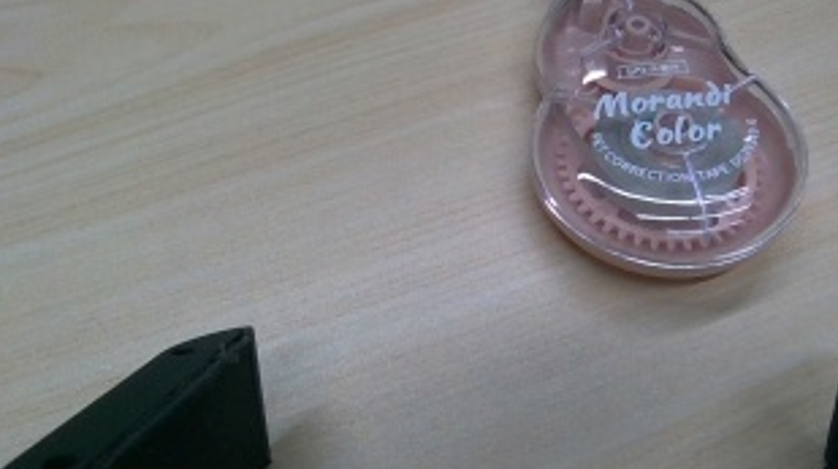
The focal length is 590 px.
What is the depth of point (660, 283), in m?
0.11
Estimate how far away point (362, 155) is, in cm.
12.5
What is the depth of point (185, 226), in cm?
11.7
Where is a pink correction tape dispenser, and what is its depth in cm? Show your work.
Location: (671, 155)
Opposite edges: (535, 136), (801, 136)
Size in pixels = 801 - 535 = 266 px
Real size ≈ 5.1 cm
Distance = focal length × real size / size in pixels = 590 × 5.1 / 266 = 11.3 cm
